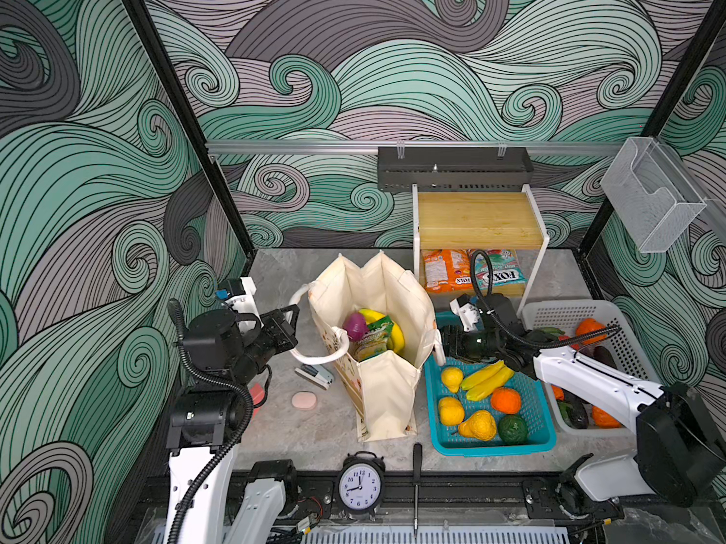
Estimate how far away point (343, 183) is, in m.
1.082
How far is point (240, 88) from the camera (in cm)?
86.7
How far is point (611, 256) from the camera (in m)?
1.130
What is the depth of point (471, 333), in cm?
74.8
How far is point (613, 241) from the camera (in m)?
1.120
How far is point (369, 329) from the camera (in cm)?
92.5
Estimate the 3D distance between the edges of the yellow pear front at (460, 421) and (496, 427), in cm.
8.2
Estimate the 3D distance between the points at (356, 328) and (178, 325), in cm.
48.6
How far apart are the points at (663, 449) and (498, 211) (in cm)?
57.5
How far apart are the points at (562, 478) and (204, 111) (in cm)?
118.0
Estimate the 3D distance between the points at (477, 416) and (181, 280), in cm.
80.9
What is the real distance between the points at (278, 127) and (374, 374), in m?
0.713
